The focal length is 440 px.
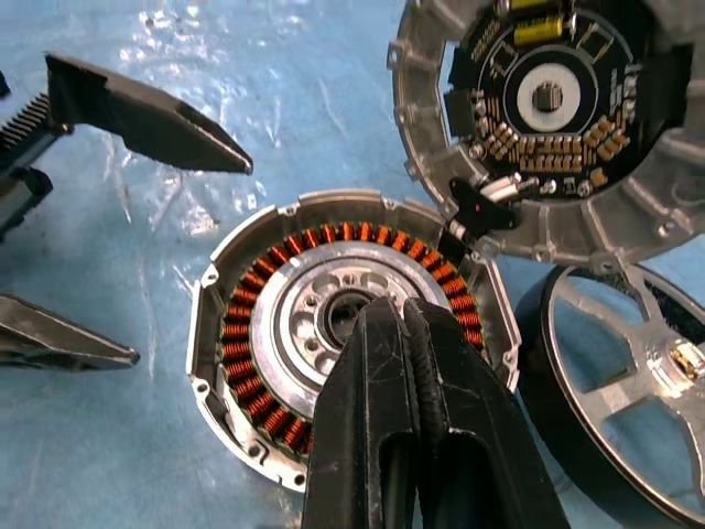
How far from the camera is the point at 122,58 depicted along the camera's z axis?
0.249 metres

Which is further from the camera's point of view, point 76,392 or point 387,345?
point 76,392

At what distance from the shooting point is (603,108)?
3.95 inches

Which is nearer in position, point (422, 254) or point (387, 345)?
point (387, 345)

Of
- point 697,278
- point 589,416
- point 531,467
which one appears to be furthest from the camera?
point 697,278

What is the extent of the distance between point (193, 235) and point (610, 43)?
0.153 meters

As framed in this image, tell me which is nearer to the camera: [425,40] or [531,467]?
[531,467]

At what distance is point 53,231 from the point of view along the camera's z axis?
0.180m

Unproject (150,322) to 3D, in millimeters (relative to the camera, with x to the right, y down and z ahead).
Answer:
(-71, 20, 157)

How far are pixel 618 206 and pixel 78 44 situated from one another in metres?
0.298

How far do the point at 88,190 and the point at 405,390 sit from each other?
0.186 meters

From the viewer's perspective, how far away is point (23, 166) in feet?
0.498

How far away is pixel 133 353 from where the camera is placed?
4.41 inches

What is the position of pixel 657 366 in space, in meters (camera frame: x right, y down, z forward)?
(0.086, 0.027, 0.119)

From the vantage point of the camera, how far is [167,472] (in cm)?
13.4

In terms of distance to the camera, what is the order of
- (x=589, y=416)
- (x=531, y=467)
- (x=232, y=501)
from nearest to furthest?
(x=531, y=467), (x=589, y=416), (x=232, y=501)

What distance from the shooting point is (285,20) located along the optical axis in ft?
0.912

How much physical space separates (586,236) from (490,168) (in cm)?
3.3

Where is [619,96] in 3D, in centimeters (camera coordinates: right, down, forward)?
(6.2, -3.9, 9.7)

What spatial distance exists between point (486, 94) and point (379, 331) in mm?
78

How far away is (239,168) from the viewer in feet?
0.500

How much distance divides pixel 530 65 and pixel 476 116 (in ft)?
0.065

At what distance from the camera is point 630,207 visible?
4.03 inches
